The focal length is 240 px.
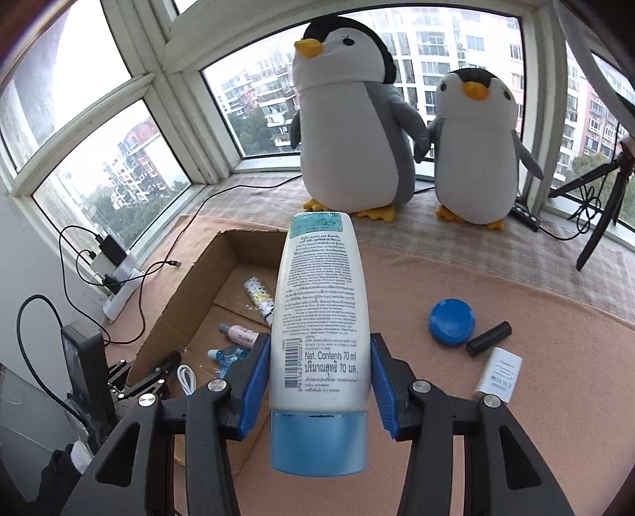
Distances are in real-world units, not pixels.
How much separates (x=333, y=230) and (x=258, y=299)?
7.37 inches

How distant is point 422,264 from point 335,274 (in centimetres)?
20.4

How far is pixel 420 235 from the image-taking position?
12.23 inches

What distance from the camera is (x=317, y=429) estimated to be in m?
0.08

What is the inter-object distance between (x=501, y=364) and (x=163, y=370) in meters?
0.36

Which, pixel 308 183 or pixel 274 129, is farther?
pixel 274 129

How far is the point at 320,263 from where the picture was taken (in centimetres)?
11.6

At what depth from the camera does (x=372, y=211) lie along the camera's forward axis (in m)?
0.35

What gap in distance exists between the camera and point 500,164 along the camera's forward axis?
0.682 feet

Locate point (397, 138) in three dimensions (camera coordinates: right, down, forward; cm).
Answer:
(10.3, -17.9, 27.2)

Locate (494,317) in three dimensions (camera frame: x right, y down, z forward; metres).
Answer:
(0.190, 0.045, 0.213)

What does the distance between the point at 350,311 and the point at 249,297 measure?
23.2cm

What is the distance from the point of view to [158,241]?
0.50 m

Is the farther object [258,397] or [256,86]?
[256,86]

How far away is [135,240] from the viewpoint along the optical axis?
0.49 m

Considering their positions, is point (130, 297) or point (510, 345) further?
point (130, 297)

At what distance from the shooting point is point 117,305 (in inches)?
15.15

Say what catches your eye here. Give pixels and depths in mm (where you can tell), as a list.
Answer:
- black cylinder (488,338): 190 mm
- white charger (498,373): 162 mm
- tripod (605,218)
- blue round lid (451,322): 215 mm
- cardboard box (179,318): 282 mm
- blue cap (319,444): 78 mm
